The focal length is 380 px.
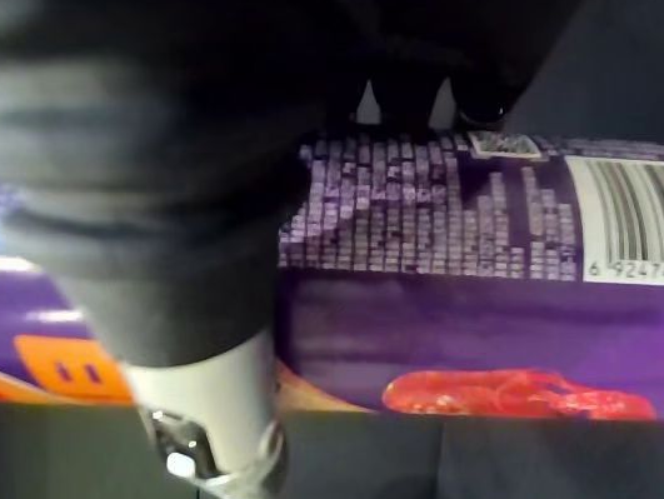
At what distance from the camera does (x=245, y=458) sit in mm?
73

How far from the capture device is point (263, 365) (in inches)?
2.71

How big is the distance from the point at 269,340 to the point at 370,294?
0.070ft

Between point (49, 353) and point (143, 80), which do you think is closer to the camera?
point (143, 80)

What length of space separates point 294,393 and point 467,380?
0.119 ft

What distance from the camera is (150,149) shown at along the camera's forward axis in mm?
44

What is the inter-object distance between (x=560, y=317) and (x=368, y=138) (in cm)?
5.5

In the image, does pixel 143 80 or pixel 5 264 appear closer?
pixel 143 80

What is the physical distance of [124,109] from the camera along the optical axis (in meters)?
0.042

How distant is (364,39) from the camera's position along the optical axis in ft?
0.206

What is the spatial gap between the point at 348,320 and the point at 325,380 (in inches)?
0.54

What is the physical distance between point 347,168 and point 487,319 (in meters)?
0.042

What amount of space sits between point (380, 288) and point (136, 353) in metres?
0.044

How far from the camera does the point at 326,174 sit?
8.1cm

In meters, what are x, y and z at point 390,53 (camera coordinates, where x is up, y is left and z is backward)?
(0.040, -0.012, -0.078)

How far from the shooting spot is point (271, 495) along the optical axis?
80 mm

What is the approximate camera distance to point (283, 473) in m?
0.081

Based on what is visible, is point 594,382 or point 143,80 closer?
point 143,80

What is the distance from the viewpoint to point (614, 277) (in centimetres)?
7.4

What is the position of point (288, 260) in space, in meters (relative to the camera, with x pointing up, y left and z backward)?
(-0.002, 0.009, -0.075)

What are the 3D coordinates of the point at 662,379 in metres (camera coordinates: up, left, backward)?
(-0.027, -0.069, -0.077)
